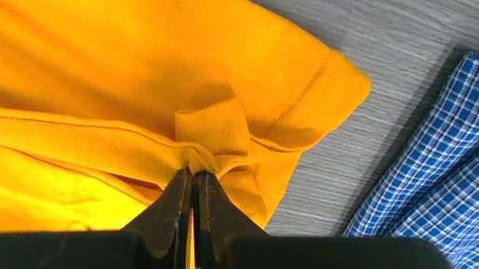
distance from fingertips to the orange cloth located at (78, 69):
0.07 meters.
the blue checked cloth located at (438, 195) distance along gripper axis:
0.01 meters.
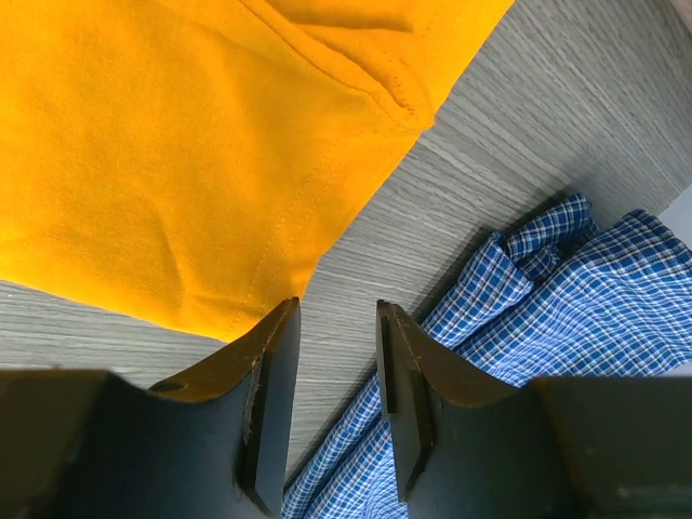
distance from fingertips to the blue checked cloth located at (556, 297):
0.11 meters.
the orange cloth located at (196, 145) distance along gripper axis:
0.02 meters.
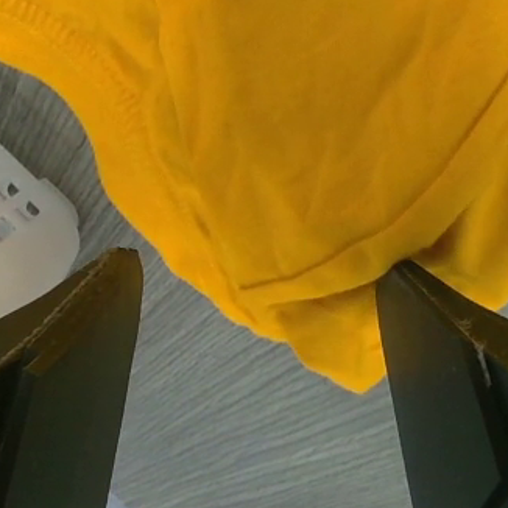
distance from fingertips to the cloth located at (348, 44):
0.06 meters.
